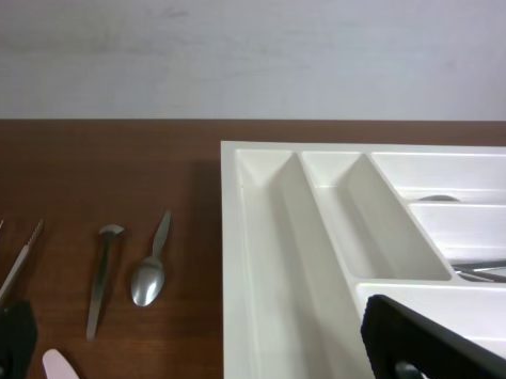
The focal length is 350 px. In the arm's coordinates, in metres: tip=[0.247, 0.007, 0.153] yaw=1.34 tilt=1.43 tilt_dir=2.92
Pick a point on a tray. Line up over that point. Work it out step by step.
Tray: pixel (309, 239)
Where the gripper would land: below the image
Error right in the image: about 0.104 m
Error up in the image: about 0.194 m
Image right, in the arm's axes = (cos(yaw), sin(yaw)) = (cos(1.34), sin(1.34)) = (0.229, 0.973)
Image up, in the arm's axes = (-sin(yaw), cos(yaw)) = (-0.973, 0.229)
Move = error right * image right + error up * image up = 0.104 * (0.229, 0.973) + 0.194 * (-0.973, 0.229) = (-0.165, 0.146) m
Target = tip + move = (0.247, 0.007) + (-0.165, 0.146) = (0.082, 0.153) m
Distance to move = sqrt((-0.165)^2 + 0.146^2) = 0.220 m
Lined up to begin with (within 0.02 m)? 0.220 >= 0.02, so no
